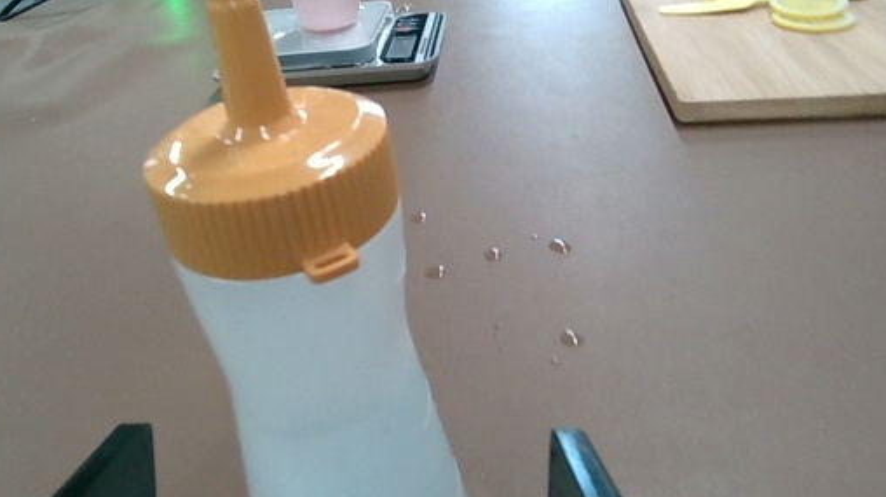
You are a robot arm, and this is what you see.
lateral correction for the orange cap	left: 0.5 in
